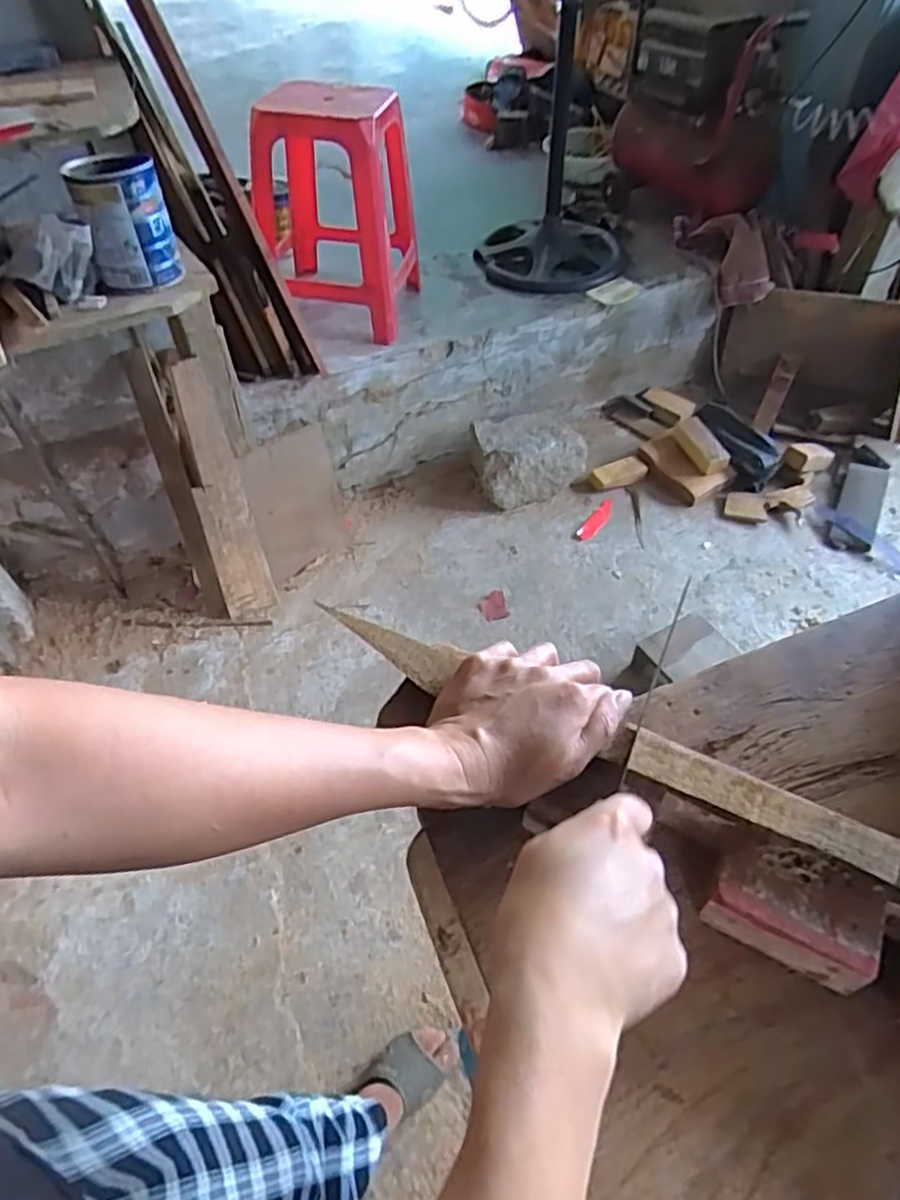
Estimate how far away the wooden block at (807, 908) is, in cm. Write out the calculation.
Endpoints: (719, 868), (882, 952)
Physical span ≈ 10.2 cm
Span in pixels = √((882 - 719)² + (952 - 868)²) = 183 px
Focal length ≈ 700 px
Depth = focal length · physical span / span in pixels = 700 · 10.2 / 183 = 39.0 cm
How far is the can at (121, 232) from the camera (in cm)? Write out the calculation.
Endpoints: (102, 154), (144, 292)
Physical span ≈ 22.2 cm
Span in pixels = √((144 - 102)² + (292 - 154)²) = 144 px
Depth = focal length · physical span / span in pixels = 700 · 22.2 / 144 = 107.9 cm
